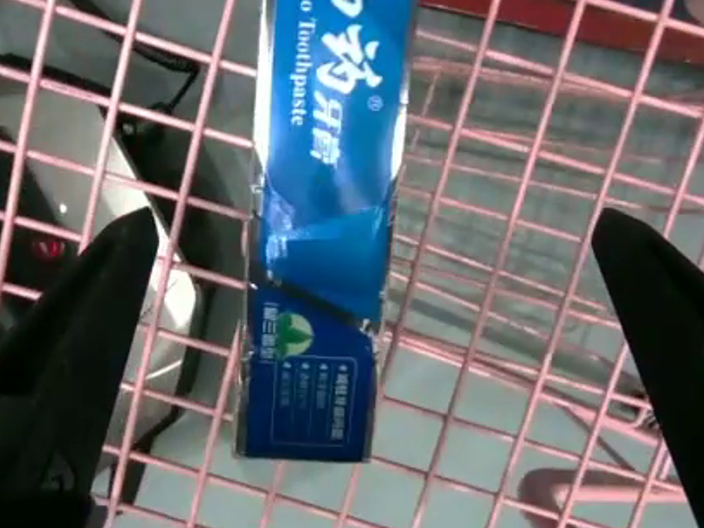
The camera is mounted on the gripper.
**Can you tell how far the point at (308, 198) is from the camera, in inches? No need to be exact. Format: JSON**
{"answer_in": 5}

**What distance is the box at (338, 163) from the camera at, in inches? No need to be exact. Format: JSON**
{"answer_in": 5}

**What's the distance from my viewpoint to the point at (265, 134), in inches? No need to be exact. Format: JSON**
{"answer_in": 5}

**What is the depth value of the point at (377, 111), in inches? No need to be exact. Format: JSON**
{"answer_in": 5}

